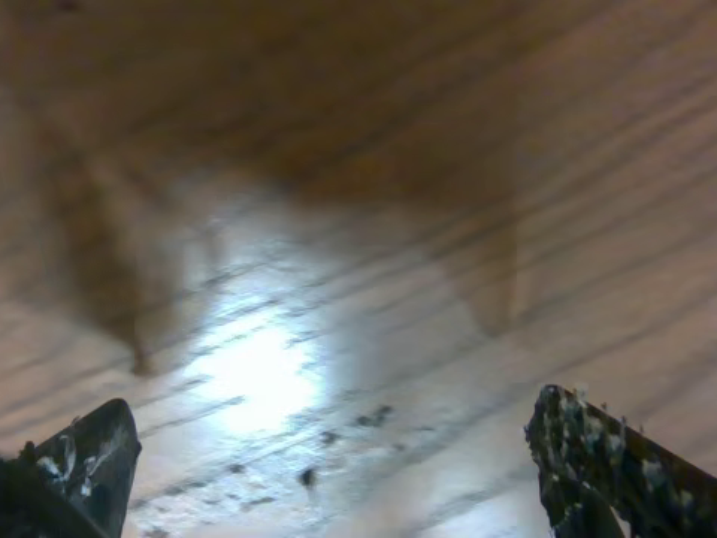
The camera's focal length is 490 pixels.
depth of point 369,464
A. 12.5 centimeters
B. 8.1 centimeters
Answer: A
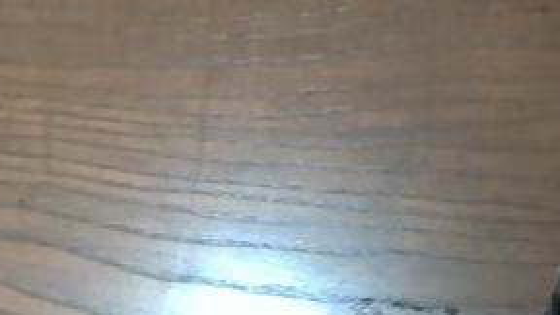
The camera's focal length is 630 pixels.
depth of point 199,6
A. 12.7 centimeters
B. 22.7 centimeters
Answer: B
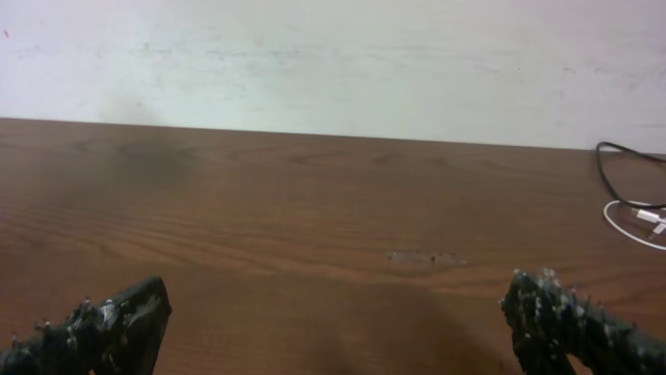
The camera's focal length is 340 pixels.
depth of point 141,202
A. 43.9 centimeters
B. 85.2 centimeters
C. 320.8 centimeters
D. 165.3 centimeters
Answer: A
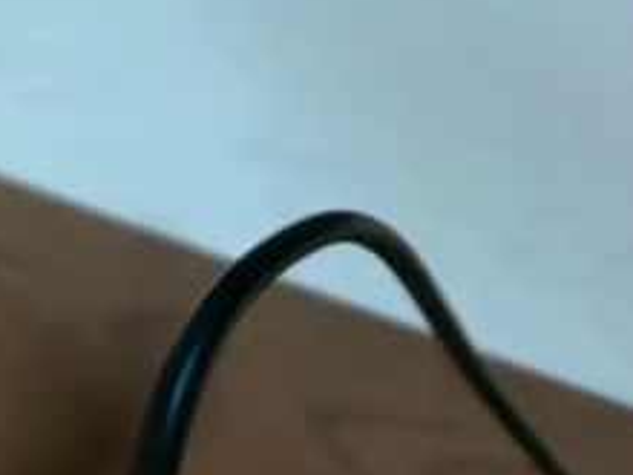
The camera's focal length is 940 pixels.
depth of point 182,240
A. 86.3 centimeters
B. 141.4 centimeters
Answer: A
